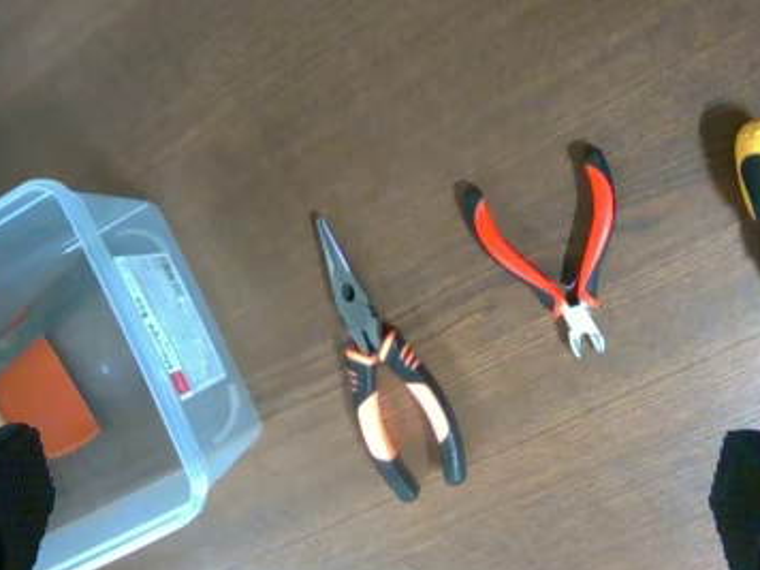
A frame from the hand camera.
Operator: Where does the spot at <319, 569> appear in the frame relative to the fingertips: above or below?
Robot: In the frame, the spot at <319, 569> is below the fingertips.
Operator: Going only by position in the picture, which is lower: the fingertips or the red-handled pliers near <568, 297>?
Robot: The fingertips are lower in the picture.
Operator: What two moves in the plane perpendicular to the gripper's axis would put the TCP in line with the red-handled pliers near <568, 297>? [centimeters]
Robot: It's 9.8 centimeters right and 12.4 centimeters down.
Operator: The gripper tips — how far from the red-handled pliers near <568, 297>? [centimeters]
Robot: 29.0 centimeters away.
